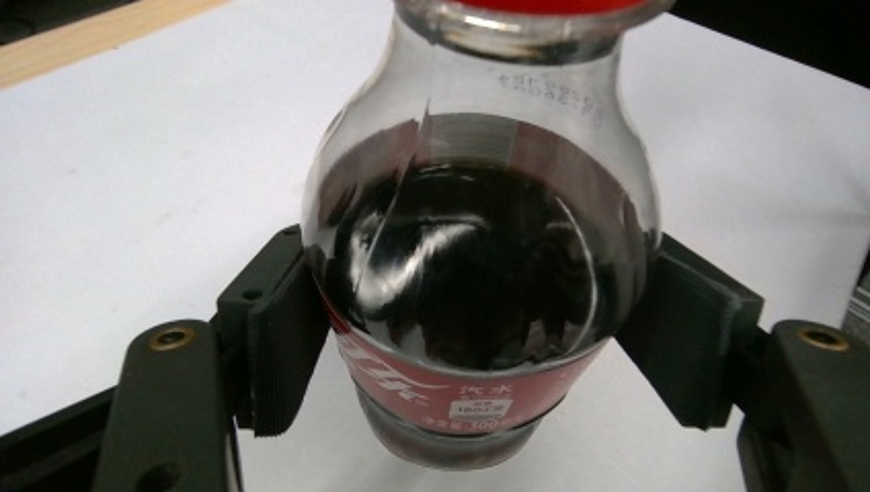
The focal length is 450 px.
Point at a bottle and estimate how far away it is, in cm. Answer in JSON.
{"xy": [481, 212], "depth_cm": 6.6}
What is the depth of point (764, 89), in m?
0.343
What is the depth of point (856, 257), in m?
0.256
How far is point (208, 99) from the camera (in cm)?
30.9
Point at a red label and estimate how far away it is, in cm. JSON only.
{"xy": [452, 404], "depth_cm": 7.9}
